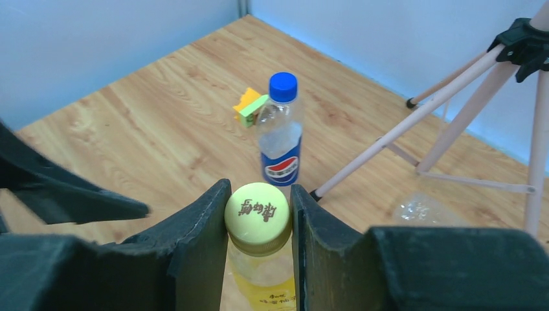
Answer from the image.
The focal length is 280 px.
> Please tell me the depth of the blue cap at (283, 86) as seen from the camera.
283mm
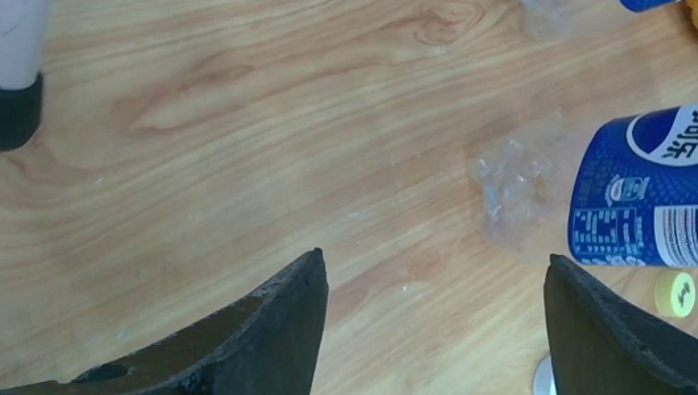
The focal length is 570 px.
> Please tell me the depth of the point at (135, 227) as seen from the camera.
203mm
